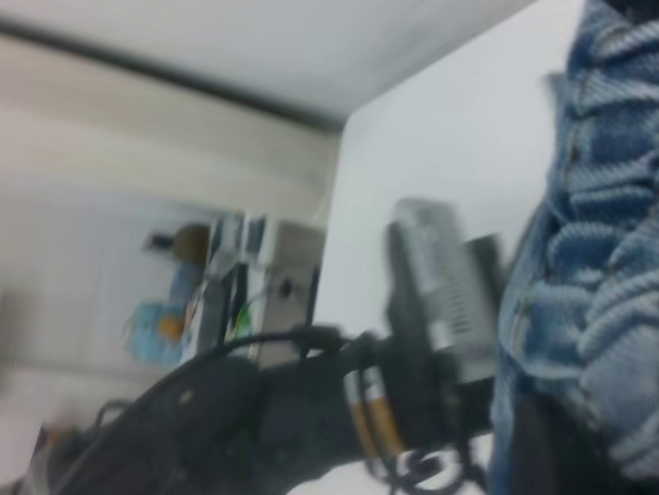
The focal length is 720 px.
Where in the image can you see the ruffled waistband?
(635, 292)

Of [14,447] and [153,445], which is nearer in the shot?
[153,445]

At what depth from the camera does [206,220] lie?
8.768ft

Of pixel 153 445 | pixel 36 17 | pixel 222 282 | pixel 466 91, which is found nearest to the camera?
pixel 153 445

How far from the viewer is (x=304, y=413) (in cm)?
33.4

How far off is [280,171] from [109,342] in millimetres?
2119

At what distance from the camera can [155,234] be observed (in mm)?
2792

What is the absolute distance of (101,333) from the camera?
9.551 feet

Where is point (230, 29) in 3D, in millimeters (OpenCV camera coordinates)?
(-115, -254, 846)

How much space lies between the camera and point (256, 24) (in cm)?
82.1

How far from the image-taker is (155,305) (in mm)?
2769

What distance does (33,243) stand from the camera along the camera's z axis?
2.79 meters

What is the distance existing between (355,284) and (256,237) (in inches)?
39.82

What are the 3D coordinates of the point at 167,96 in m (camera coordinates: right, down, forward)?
(-0.219, -0.205, 0.980)

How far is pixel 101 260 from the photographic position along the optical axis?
2854 mm

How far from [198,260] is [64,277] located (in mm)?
640

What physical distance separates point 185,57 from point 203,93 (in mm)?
93
